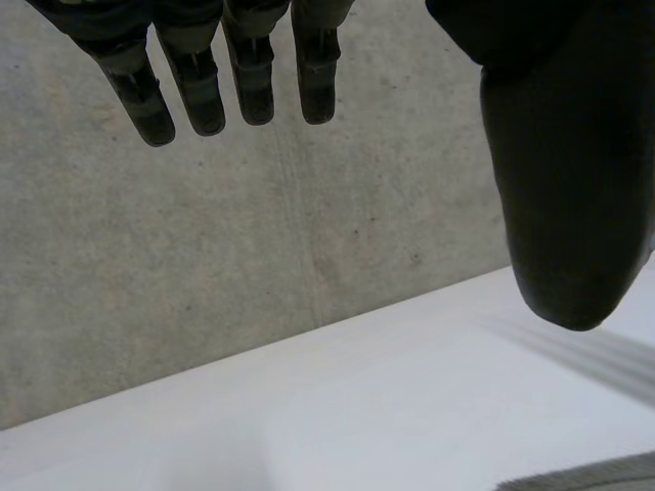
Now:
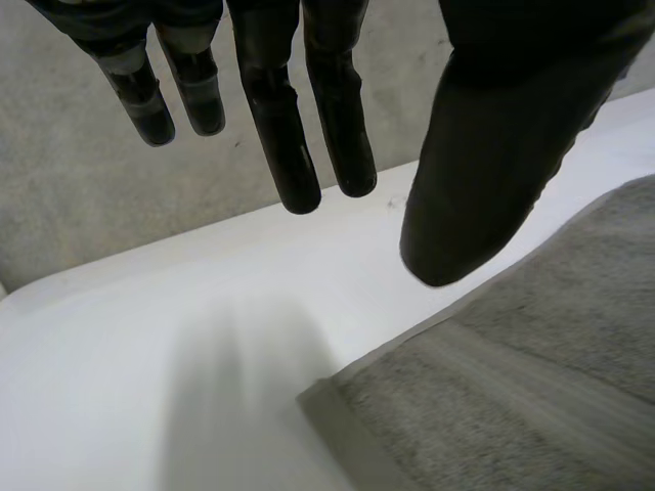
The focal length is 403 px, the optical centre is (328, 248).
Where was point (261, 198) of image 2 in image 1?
[210, 353]
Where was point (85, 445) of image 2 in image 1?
out of view
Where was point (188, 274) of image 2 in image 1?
[125, 451]
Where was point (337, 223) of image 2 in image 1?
[268, 396]
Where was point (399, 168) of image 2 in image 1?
[340, 323]
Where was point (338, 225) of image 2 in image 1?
[268, 400]
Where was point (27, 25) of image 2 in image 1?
[11, 217]
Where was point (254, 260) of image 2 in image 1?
[187, 439]
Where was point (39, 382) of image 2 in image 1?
out of view
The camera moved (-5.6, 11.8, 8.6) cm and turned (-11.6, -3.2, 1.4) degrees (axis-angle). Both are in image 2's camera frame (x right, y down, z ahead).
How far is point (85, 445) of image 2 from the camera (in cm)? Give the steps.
Match in image 1: out of view, so can't triangulate
Depth ≈ 22.4 cm
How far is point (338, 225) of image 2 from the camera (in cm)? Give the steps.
Match in image 1: (268, 400)
Lens distortion: small
Corrected for the turn = (268, 400) rotated by (11.6, 3.2, -1.4) degrees = (296, 313)
Parallax in y = 313 - 225 = 88 px
Pixels from centre = 313 - 248 = 65 px
Depth = (focal length × move down - pixels from centre × move ahead) / parallax = (403 × 11.8 - 65 × 8.6) / 88 = (4755.4 - 559) / 88 = 4196.4 / 88 = 47.7 cm
